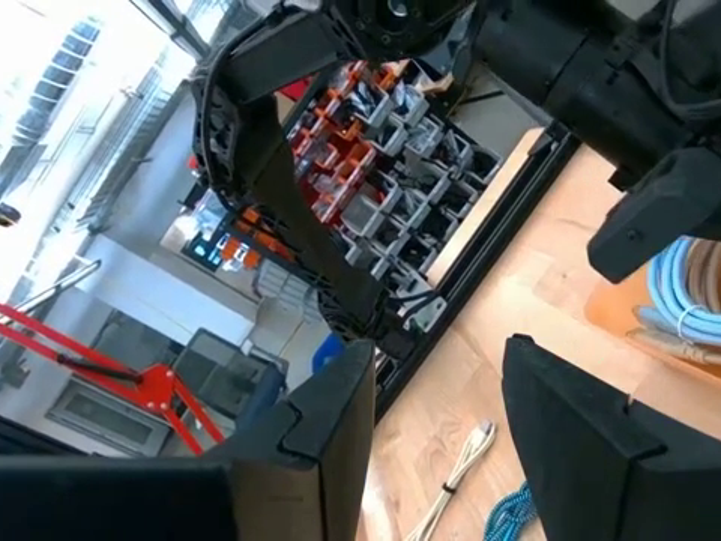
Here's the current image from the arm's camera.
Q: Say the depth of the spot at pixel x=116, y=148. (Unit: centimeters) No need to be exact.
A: 471 cm.
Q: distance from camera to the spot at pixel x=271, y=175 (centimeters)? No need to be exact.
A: 45 cm.
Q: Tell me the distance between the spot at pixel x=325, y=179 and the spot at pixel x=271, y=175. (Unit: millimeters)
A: 1944 mm.
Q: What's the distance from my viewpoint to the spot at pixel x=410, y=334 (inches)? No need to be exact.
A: 26 in.
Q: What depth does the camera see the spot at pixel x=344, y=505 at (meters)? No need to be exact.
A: 0.07 m.
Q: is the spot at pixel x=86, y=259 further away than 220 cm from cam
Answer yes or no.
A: Yes.
